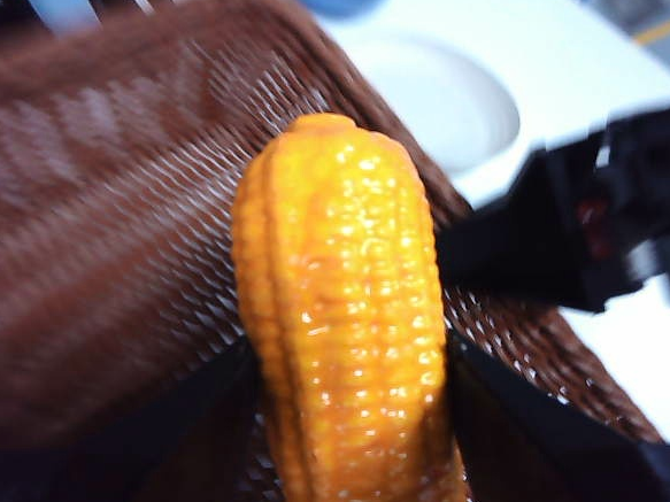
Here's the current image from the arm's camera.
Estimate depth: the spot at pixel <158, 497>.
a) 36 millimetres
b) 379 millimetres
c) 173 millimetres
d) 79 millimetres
d) 79 millimetres
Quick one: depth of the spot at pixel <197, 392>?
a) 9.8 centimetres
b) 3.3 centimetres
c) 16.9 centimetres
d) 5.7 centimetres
a) 9.8 centimetres
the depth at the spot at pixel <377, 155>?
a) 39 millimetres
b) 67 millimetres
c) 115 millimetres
c) 115 millimetres
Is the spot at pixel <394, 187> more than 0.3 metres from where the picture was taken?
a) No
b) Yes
a) No
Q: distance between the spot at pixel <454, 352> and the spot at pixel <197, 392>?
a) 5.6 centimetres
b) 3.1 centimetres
a) 5.6 centimetres
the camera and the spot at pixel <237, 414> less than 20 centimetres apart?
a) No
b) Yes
b) Yes
